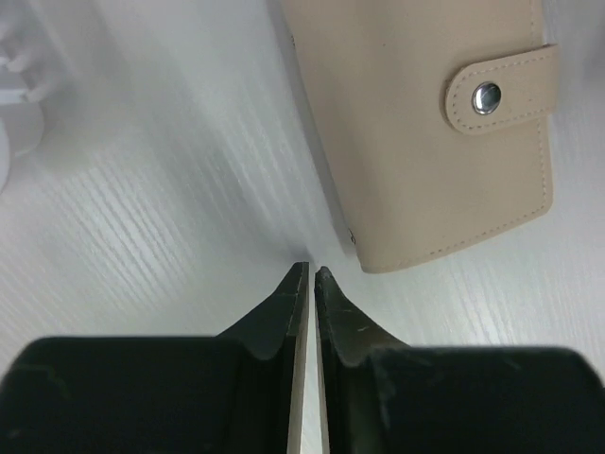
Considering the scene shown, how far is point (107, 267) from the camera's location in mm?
147

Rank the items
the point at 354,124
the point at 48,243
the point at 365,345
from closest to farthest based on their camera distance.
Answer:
the point at 365,345, the point at 354,124, the point at 48,243

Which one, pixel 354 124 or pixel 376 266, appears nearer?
pixel 354 124

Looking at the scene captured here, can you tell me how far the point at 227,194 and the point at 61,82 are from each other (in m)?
0.065

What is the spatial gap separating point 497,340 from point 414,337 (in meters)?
0.044

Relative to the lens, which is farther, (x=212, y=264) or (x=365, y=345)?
(x=212, y=264)

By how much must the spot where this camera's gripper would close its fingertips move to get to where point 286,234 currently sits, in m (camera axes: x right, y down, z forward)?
(-0.009, -0.017, 0.000)

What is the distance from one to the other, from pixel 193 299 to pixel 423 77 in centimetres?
12.2

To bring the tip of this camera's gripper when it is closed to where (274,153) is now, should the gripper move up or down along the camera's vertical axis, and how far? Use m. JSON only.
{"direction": "up", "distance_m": 0.047}

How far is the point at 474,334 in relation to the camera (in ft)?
0.590

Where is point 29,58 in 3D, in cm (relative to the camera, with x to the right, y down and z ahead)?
(-8.9, -5.4, 11.8)

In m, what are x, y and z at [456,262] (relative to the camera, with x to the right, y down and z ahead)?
(0.066, 0.015, 0.163)

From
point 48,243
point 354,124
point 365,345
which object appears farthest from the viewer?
point 48,243

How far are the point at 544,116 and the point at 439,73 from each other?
0.138 ft

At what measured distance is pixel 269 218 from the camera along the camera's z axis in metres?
0.147

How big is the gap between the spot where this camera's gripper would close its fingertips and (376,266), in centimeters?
2.7

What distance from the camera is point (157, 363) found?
0.106ft

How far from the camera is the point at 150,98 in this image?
0.413ft

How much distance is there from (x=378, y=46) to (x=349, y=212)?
0.055m

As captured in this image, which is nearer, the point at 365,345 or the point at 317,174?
the point at 365,345

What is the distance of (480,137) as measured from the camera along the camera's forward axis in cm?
12.3

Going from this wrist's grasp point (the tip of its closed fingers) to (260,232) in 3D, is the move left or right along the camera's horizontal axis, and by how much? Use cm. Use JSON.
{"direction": "left", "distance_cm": 2.0}

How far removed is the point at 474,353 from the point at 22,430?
0.126 feet

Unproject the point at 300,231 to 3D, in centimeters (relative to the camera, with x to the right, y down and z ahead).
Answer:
(-0.3, 0.1, 15.0)

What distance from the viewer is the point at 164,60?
0.122 m

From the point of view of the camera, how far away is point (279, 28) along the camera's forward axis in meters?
0.122

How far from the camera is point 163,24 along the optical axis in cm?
11.8
